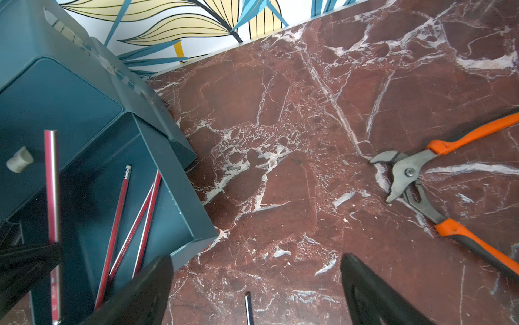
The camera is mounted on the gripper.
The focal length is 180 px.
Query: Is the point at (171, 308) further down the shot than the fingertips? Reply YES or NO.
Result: YES.
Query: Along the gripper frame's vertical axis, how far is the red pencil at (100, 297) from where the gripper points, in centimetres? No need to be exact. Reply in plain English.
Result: The TCP, moving up or down in gripper coordinates to center on the red pencil at (100, 297), needs to go 15 cm down.
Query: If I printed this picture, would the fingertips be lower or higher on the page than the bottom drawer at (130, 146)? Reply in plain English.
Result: The fingertips are lower in the picture.
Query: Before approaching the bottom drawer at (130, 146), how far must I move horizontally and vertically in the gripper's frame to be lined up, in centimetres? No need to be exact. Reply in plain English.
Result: The gripper should go 20 cm to the left and 2 cm down.
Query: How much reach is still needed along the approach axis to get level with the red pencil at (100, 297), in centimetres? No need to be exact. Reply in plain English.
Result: Something like 6 cm.
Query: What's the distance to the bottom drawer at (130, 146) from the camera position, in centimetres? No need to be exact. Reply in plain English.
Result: That's 28 cm.
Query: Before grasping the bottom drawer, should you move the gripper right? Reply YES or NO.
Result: NO
